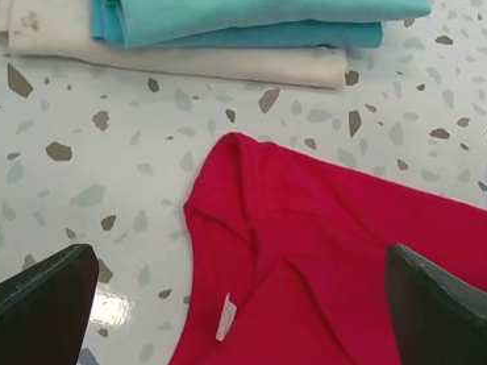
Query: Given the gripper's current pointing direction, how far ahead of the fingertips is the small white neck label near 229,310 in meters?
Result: The small white neck label near 229,310: 0.075 m.
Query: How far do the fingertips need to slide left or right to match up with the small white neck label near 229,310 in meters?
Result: My estimate is 0.015 m to the left.
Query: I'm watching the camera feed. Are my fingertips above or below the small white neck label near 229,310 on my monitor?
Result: The fingertips appear above the small white neck label near 229,310 in the 2D image.
